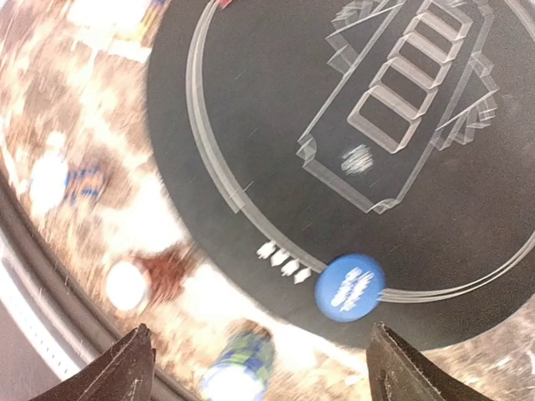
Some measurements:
State whether the blue button disc appears left or right of the gripper.
right
How far does the hand have to reach forward to get level with the blue button disc?
8.7 centimetres
